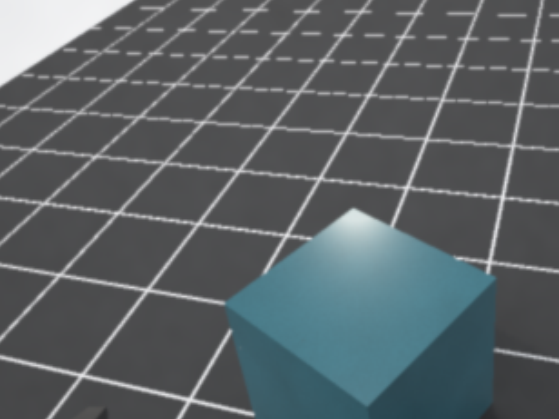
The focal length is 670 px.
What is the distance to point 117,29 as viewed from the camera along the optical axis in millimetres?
468

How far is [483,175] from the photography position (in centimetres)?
26.7

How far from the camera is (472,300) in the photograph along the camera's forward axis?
15.2cm

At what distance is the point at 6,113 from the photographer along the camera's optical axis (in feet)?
1.25

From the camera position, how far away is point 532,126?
0.955 feet

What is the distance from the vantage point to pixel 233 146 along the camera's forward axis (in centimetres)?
31.6

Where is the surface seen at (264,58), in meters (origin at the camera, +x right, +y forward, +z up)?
(-0.009, 0.393, 0.090)

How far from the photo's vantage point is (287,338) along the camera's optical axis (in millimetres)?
152

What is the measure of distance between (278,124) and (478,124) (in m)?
0.10

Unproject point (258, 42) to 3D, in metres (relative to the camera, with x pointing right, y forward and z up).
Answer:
(-0.013, 0.414, 0.105)

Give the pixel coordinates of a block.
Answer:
(367,358)

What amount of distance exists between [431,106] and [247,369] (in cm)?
18.9

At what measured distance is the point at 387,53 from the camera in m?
0.38
